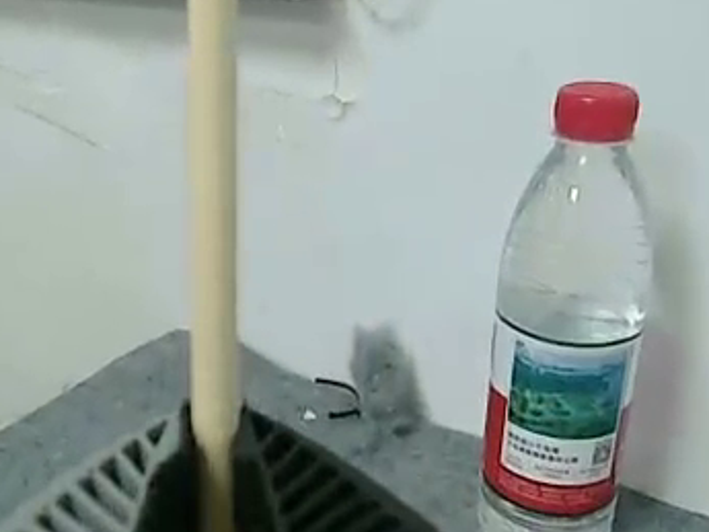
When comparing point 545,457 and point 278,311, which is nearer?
point 545,457

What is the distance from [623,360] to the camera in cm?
40.3

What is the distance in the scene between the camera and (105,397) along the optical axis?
1.865ft

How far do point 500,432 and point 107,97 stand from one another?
1.146 ft

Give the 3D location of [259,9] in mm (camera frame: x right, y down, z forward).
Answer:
(-54, -148, 531)

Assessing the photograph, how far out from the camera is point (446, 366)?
1.773ft

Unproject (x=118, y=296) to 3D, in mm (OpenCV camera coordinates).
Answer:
(-173, 23, 666)

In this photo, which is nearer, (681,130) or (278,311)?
(681,130)

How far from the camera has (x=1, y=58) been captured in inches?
25.76

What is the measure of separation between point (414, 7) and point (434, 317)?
0.562 feet

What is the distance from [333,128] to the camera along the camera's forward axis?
530 mm

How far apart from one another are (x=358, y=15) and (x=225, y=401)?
0.409m

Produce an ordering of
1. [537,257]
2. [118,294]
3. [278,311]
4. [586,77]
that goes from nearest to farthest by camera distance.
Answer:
[537,257]
[586,77]
[278,311]
[118,294]

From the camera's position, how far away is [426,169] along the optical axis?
20.01 inches

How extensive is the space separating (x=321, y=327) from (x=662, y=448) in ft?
0.674

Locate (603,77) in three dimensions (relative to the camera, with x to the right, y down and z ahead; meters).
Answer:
(0.116, -0.088, 0.447)

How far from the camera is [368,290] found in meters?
0.552

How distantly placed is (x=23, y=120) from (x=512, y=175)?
0.372 metres

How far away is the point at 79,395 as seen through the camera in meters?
0.570

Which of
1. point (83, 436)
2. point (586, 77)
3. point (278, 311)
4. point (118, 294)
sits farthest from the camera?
point (118, 294)

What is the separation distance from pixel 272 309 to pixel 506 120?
7.96 inches

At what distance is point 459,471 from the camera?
1.685 feet

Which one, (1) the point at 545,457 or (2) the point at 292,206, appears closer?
(1) the point at 545,457
